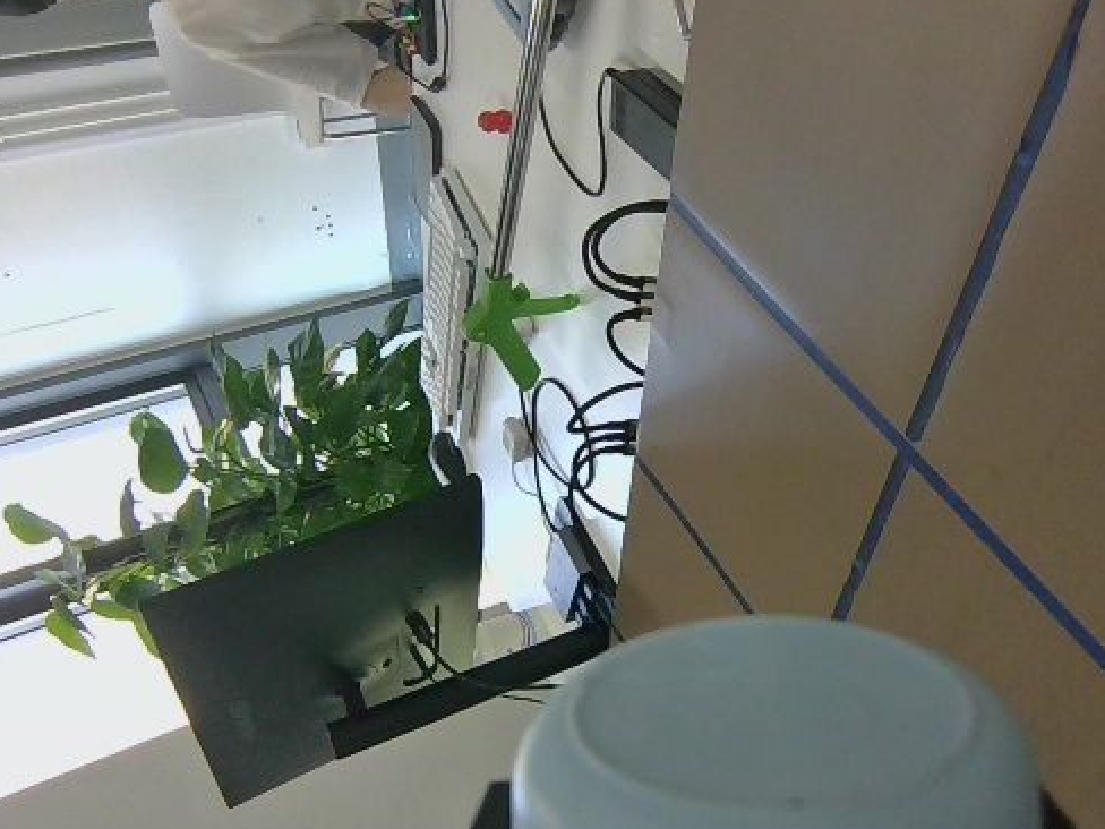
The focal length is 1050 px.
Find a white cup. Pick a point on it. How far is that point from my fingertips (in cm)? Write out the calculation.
Where the fingertips would meet: pixel (759, 825), depth ≈ 16.0 cm
White cup: pixel (764, 802), depth ≈ 9.9 cm
Ahead = object depth - fingertip depth = 9.9 - 16.0 = -6.1 cm
Right of the fingertips ≈ -0.4 cm
Down from the fingertips ≈ -2.4 cm
Straight-line distance = sqrt(ahead^2 + right^2 + down^2) = sqrt((-6.1)^2 + (-0.4)^2 + (-2.4)^2) = 6.6 cm
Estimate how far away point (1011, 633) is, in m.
0.513
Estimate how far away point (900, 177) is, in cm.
48.1
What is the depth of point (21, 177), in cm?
319.2
